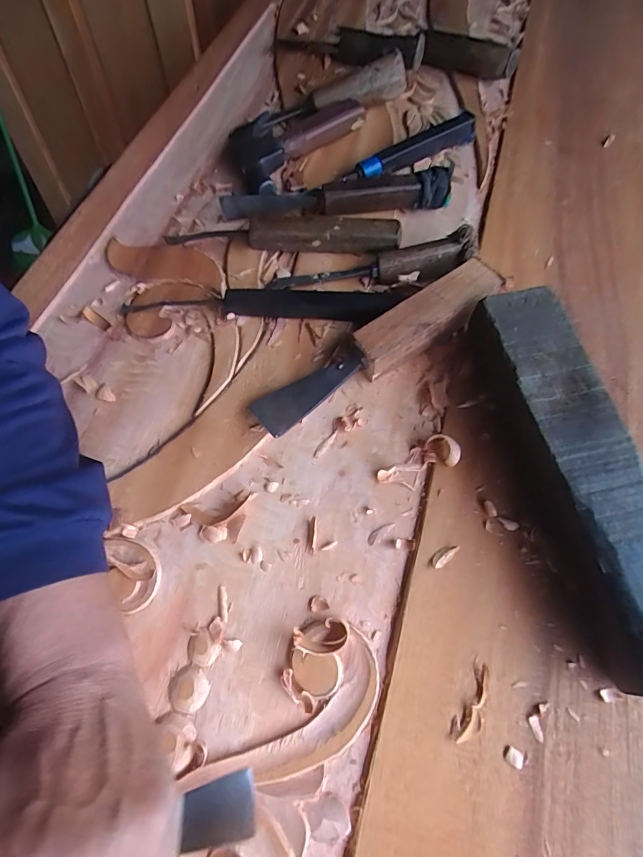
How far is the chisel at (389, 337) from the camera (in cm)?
32.4
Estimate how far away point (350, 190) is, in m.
0.386
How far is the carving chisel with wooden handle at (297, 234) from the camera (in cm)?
38.7
